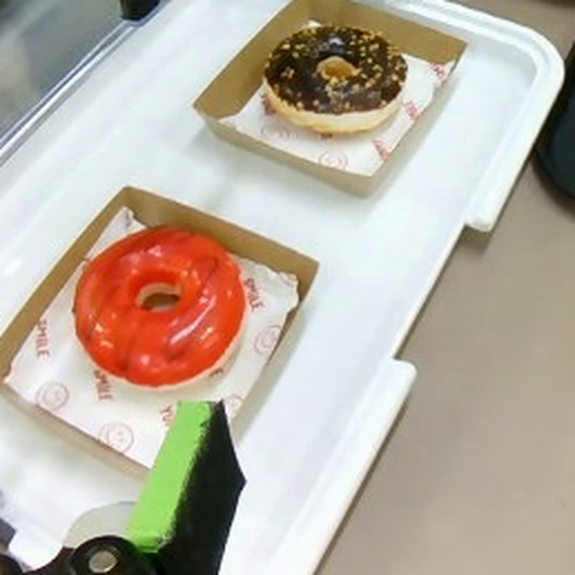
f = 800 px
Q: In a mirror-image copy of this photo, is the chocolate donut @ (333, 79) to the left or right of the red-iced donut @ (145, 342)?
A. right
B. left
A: B
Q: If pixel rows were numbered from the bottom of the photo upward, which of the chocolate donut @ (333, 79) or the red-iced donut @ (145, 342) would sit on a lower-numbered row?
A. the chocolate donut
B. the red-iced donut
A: B
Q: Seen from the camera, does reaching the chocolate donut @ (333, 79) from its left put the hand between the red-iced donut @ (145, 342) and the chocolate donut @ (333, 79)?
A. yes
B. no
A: A
